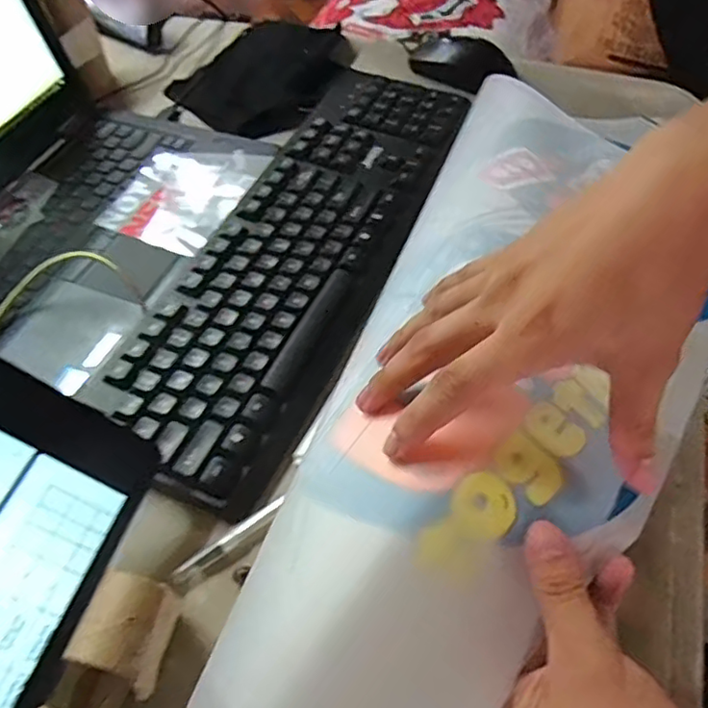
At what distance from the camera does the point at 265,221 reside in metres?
0.475

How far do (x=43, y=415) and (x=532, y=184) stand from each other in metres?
0.347

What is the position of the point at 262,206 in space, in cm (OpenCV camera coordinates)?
(-7.3, -11.7, 48.5)

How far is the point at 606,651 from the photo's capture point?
22.8cm

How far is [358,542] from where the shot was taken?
0.839 feet

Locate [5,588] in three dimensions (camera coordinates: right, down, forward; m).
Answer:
(-0.164, 0.110, 0.287)

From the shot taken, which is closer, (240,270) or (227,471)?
(227,471)

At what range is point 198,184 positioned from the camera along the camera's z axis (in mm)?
534

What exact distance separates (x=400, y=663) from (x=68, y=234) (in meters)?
0.437

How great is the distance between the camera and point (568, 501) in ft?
0.871

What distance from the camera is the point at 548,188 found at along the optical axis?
0.445 meters

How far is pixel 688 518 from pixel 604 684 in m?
0.163

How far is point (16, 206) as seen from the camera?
52.8 cm

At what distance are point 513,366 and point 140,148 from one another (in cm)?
46.0

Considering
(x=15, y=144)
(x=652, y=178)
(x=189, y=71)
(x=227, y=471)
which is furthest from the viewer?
(x=189, y=71)

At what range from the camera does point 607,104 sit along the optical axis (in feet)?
1.980

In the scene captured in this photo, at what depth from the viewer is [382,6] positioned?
848 millimetres

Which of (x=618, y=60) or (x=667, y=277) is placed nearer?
(x=667, y=277)

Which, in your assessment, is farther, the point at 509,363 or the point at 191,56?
the point at 191,56

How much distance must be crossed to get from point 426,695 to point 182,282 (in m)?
0.320

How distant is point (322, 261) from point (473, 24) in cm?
56.0

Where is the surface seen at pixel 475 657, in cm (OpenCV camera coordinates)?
(4.7, 11.7, 23.5)

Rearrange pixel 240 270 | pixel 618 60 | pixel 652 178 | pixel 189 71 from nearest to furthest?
1. pixel 652 178
2. pixel 240 270
3. pixel 189 71
4. pixel 618 60
